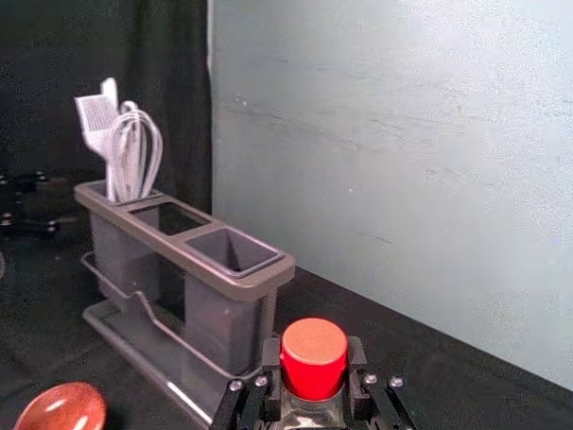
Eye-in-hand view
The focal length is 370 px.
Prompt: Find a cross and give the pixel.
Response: no cross visible

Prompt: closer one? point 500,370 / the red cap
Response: the red cap

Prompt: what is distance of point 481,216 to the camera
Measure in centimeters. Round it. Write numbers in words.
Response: seventy centimetres

